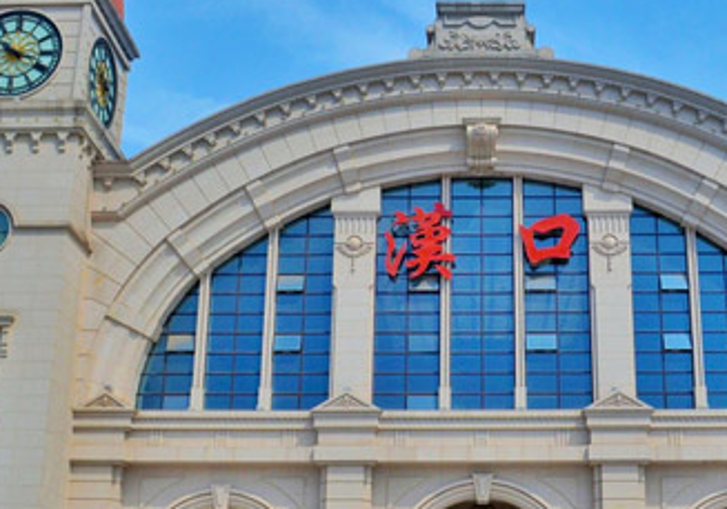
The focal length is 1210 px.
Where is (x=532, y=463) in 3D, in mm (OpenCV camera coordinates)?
(6000, 7439, 42417)

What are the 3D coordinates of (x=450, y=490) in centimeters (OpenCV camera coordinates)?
(310, 843, 4289)

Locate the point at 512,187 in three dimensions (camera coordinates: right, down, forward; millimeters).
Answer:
(5906, -2648, 47561)

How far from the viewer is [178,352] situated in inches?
1829

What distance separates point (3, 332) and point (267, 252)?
1013 cm

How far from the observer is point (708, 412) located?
4253 cm

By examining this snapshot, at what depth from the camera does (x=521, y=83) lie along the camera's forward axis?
47861 mm

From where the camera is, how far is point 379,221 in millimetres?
47221

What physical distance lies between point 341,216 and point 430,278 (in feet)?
13.9

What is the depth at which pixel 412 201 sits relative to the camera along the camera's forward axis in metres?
47.8

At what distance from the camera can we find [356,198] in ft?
155

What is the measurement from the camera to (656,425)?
4245 centimetres

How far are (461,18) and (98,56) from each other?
14.5 metres

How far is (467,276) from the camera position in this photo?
46.2 metres

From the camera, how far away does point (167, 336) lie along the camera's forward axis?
46.8 meters

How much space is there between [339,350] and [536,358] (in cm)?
736

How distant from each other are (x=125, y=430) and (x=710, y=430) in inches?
827

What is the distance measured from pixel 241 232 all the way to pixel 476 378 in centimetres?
1084
